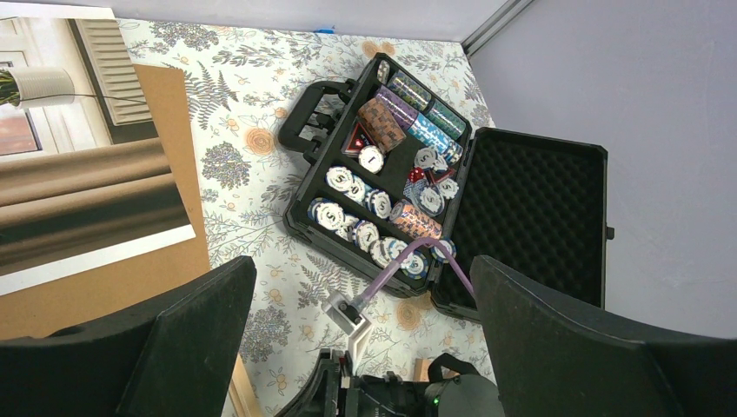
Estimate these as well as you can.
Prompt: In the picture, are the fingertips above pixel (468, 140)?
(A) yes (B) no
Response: B

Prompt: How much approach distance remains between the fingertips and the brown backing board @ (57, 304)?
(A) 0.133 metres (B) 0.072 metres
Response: B

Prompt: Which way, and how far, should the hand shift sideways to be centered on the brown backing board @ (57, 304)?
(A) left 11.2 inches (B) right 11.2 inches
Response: A

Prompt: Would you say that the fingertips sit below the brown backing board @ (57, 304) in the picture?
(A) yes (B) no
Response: B

